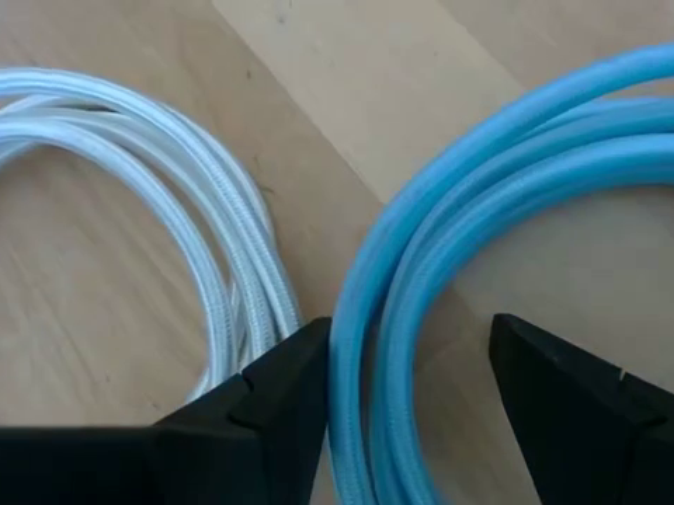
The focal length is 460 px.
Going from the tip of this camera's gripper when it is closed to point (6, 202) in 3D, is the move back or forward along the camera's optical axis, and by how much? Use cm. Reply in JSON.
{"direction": "forward", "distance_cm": 1.9}

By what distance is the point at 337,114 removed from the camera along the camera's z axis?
0.352 feet

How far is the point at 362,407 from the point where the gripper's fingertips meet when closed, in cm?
2.2

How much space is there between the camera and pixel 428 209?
91 mm

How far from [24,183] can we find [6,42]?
4.1cm

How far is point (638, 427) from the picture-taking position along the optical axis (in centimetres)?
5.5

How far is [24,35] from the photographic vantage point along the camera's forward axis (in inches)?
5.14

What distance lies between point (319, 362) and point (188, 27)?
0.09 metres

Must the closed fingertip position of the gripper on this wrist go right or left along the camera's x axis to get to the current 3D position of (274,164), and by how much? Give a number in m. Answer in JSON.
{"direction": "left", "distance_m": 0.033}

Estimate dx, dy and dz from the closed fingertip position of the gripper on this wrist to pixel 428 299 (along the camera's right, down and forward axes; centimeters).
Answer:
(0.1, -1.0, -1.7)

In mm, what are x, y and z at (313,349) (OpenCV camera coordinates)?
(-4, 18, 84)

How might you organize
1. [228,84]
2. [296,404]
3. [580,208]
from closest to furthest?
[296,404] → [580,208] → [228,84]

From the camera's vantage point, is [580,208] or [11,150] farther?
[11,150]

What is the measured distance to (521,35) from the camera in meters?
0.10

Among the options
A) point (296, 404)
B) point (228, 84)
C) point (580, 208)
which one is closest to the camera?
point (296, 404)

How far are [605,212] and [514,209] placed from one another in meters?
0.02

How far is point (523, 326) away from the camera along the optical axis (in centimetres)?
9.0

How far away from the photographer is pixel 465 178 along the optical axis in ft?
0.30

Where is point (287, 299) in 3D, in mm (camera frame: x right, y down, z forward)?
(-11, 10, 102)

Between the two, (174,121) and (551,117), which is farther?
(174,121)

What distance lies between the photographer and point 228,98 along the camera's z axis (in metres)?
0.11

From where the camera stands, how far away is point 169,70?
0.12m

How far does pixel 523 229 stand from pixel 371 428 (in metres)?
0.05

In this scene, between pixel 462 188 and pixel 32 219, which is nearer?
pixel 462 188

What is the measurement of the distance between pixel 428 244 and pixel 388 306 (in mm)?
15

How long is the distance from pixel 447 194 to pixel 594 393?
4.5cm

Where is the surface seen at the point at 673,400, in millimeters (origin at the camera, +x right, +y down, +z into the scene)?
(48, 21, 61)
